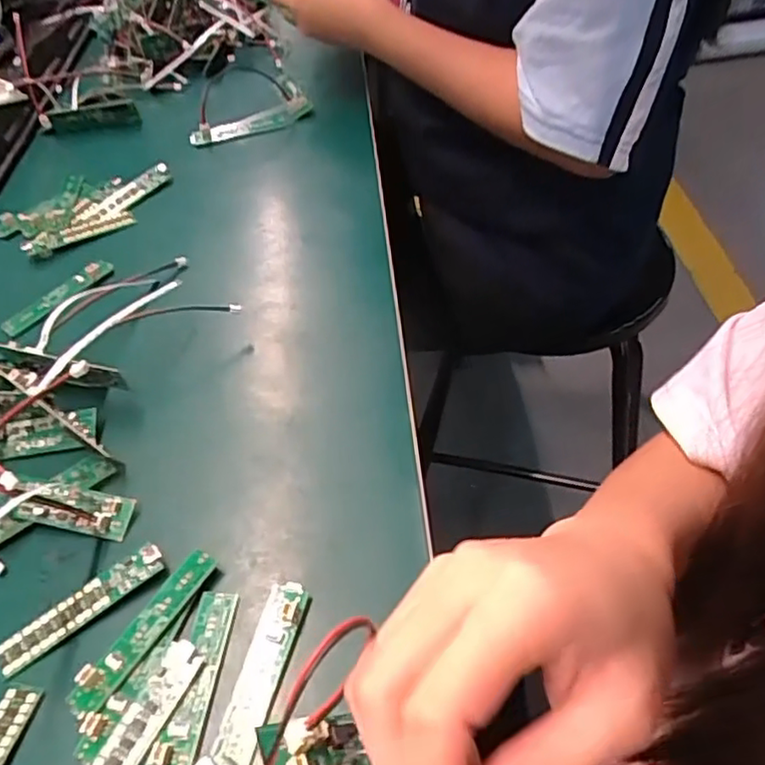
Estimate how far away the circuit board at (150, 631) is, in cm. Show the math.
Edge pixels: (207, 554), (72, 712)
True span ≈ 9.5 cm
Span in the image = √((207 − 72)² + (712 − 554)²) = 208 px
Focal length ≈ 650 px
Depth = focal length × true span / span in the image = 650 × 9.5 / 208 = 29.7 cm
